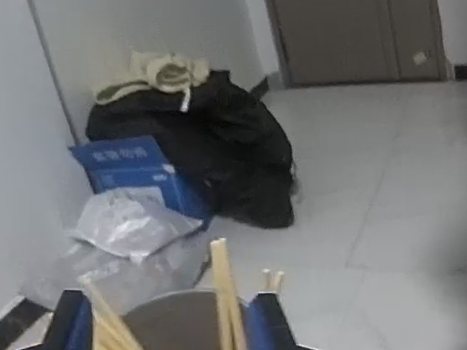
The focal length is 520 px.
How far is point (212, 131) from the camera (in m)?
1.389
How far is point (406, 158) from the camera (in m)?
1.632
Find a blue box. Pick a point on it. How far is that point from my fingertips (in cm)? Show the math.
Where the fingertips would meet: pixel (177, 314), depth ≈ 12.9 cm
Blue box: pixel (114, 164), depth ≈ 144.3 cm
Forward = object depth - fingertip depth = 144.3 - 12.9 = 131.4 cm
Right of the fingertips ≈ -16.3 cm
Down from the fingertips ≈ -5.9 cm
Distance = √(forward² + right² + down²) = √(131.4² + (-16.3)² + (-5.9)²) = 132.5 cm
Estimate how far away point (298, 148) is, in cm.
194.3
